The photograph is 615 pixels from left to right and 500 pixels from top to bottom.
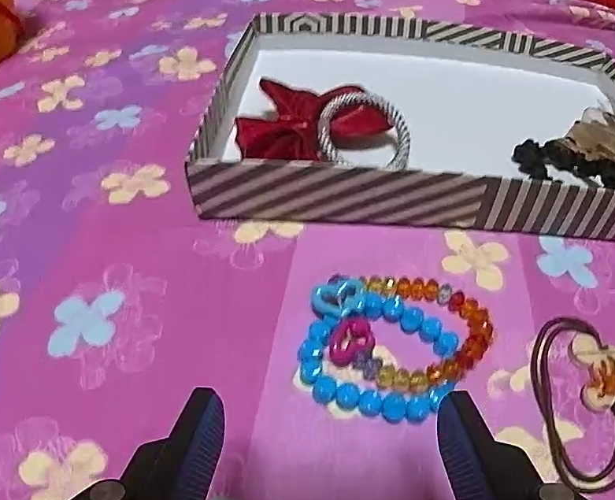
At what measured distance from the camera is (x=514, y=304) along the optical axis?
212 millimetres

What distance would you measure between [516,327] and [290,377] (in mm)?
103

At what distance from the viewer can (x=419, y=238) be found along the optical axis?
0.791ft

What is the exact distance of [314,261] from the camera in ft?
0.758

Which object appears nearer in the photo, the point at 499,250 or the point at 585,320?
the point at 585,320

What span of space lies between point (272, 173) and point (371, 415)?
11.7 centimetres

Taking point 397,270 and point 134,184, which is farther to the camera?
point 134,184

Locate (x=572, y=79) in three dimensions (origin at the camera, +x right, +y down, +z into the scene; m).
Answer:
(0.245, -0.165, 0.387)

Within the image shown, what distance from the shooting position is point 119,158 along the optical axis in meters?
0.297

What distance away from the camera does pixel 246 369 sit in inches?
7.47

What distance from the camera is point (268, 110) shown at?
1.055ft

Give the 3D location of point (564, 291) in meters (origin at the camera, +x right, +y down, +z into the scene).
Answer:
(0.128, 0.019, 0.216)

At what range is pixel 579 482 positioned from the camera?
149 mm

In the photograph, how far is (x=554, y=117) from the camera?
13.19 inches

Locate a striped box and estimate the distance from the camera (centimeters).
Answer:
(335, 201), 23.6 centimeters

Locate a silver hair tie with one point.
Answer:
(363, 131)

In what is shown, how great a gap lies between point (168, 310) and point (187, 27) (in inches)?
14.76

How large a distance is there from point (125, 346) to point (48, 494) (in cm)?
7.3

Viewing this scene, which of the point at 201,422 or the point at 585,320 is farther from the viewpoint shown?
the point at 585,320
